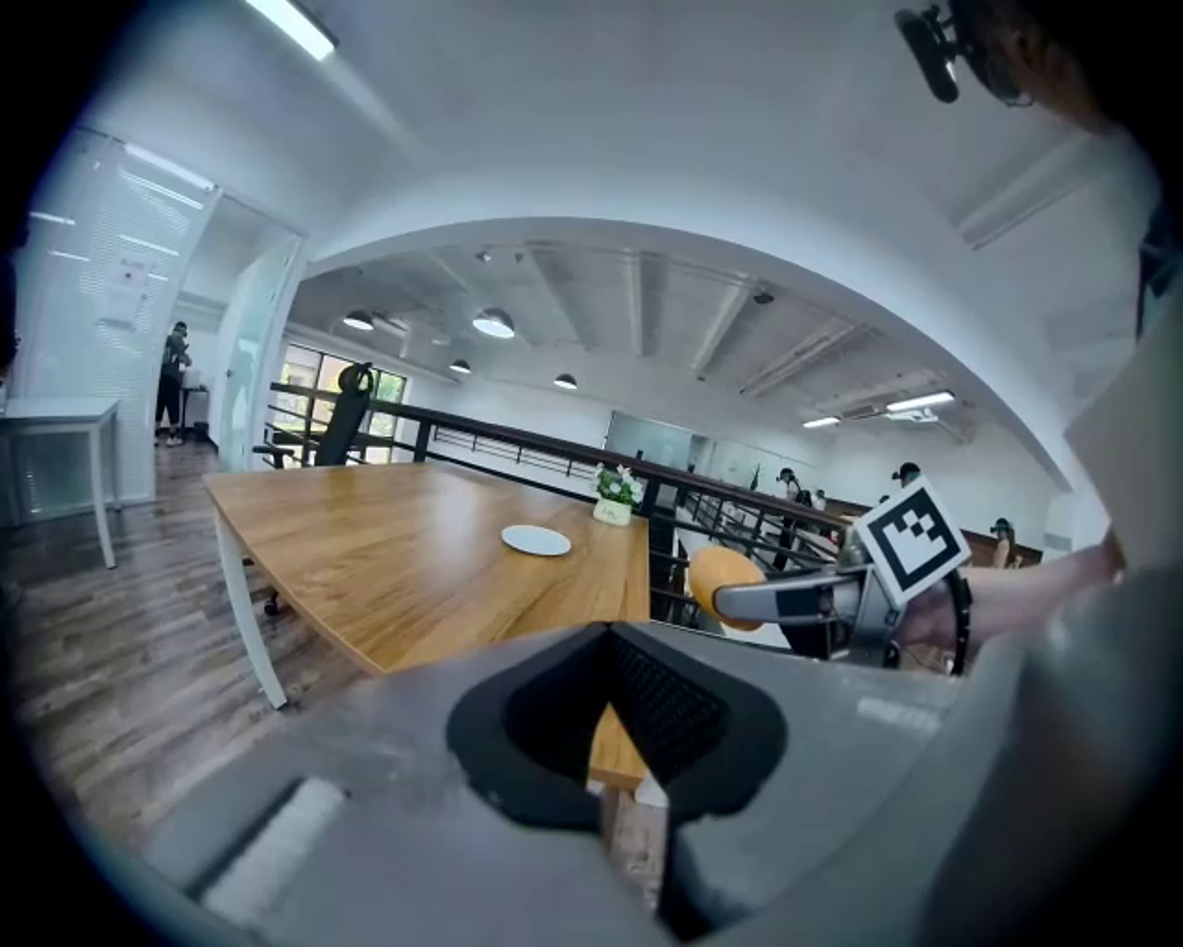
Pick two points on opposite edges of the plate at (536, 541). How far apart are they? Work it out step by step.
Actual size ≈ 15.1 cm
Edge pixels: (503, 541), (570, 541)
Size in pixels = 570 - 503 = 67 px
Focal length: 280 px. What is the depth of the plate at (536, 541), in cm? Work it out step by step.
Depth = focal length * actual size / size in pixels = 280 * 15.1 / 67 = 63.1 cm
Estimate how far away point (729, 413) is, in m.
5.04
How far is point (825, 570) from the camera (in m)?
0.17
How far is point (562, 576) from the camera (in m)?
0.49
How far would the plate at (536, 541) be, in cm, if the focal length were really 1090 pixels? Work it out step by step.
Depth = focal length * actual size / size in pixels = 1090 * 15.1 / 67 = 245.7 cm
